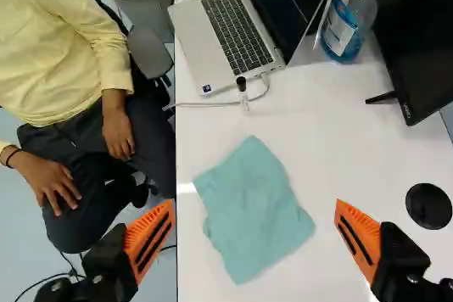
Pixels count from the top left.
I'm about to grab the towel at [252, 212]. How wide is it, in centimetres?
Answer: Close to 19.4 cm.
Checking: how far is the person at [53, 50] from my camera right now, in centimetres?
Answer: About 54.1 cm.
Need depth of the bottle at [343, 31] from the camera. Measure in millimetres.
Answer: Looks like 431 mm.
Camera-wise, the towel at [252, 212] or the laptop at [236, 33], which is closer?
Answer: Pretty sure it's the towel.
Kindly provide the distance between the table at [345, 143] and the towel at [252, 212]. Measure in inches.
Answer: That's roughly 9.8 in.
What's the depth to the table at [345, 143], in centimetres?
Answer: It's 44.1 cm away.
